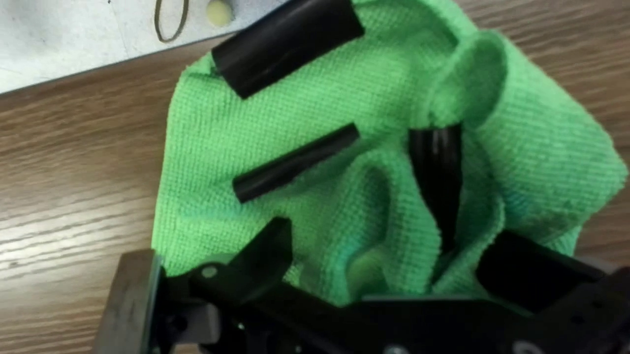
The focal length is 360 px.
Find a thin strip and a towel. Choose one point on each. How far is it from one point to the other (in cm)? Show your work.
Thin strip: pixel (295, 162), depth: about 14.1 cm
Towel: pixel (379, 118), depth: about 13.8 cm
Gap across the image: about 3.6 cm
Depth gap = 14.1 - 13.8 = 0.3 cm
Total distance = sqrt(gap across the image^2 + depth gap^2) = sqrt(3.6^2 + 0.3^2) = 3.6 cm
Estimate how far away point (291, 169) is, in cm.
14.2
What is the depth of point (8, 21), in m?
0.826
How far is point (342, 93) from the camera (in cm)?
14.1
